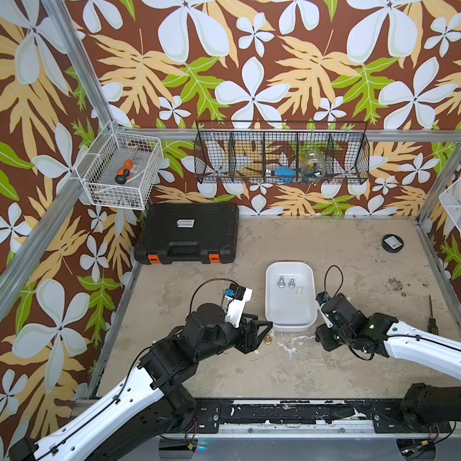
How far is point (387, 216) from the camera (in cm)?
127.7
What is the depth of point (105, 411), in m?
0.458
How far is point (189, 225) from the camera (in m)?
1.109
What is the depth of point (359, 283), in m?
1.027
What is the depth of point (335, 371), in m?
0.841
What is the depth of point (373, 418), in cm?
75.6
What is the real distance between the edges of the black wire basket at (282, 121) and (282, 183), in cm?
20.8
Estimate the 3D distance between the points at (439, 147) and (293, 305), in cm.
76.9
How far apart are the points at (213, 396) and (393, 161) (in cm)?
100.1
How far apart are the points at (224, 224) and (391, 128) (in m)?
0.693
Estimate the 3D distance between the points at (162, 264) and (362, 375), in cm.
78.0
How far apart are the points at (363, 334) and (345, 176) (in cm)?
69.5
